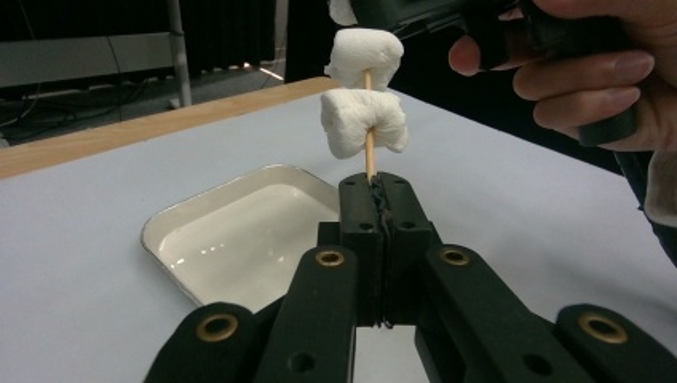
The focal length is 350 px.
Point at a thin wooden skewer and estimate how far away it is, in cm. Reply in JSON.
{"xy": [368, 72], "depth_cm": 11.6}
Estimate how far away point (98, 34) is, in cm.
156.8
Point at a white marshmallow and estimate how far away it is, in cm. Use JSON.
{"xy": [368, 48], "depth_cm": 10.8}
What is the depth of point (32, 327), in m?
0.193
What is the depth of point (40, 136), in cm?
142.7
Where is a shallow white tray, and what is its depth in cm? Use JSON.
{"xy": [229, 240], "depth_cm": 26.4}
